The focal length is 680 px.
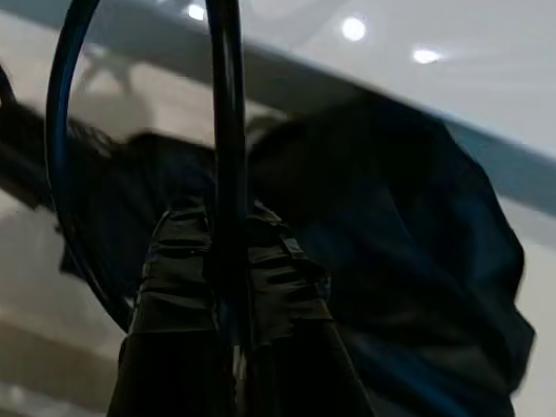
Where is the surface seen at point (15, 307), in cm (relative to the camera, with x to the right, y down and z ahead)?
(-12.8, 4.8, 31.4)

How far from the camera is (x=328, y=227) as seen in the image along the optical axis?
246mm

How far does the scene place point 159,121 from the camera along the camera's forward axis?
30.1cm

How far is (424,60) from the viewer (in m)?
0.21

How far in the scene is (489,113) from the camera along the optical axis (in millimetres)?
221

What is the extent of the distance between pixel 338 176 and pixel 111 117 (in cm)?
11.2

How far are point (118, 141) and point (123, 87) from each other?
0.084ft

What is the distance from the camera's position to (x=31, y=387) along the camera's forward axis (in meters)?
0.26

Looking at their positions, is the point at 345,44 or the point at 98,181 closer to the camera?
the point at 345,44

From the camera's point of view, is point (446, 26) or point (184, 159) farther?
point (184, 159)

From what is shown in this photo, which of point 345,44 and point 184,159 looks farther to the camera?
point 184,159

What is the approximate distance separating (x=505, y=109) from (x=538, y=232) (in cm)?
14.5

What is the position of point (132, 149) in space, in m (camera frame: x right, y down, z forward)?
(-0.059, -0.024, 0.272)

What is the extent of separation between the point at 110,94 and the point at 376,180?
5.01 inches

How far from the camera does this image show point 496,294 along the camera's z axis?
0.26 m

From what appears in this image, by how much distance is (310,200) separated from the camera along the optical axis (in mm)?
249

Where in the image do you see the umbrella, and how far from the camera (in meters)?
(426,254), 0.248 meters

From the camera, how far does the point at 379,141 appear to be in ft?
0.81

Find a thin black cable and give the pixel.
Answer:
[215, 33]
